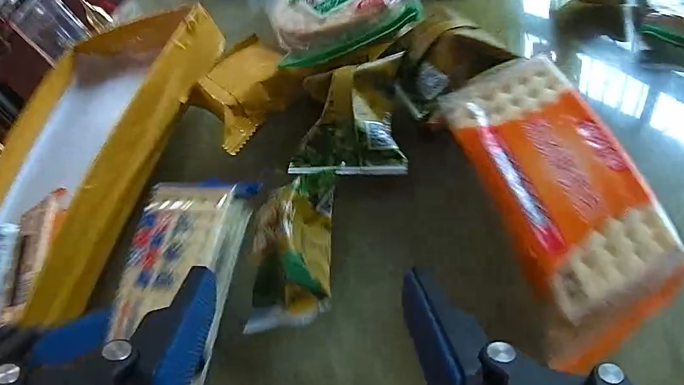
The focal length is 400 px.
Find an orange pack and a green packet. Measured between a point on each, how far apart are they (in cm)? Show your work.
Orange pack: pixel (598, 246), depth ≈ 10.2 cm
Green packet: pixel (351, 136), depth ≈ 16.6 cm
Offset across the image ≈ 8.6 cm
Depth offset = 16.6 - 10.2 = 6.4 cm
Total distance = sqrt(offset across the image^2 + depth offset^2) = sqrt(8.6^2 + 6.4^2) = 10.7 cm
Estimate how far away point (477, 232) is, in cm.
16.9
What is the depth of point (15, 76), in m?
1.021
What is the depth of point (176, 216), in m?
0.180
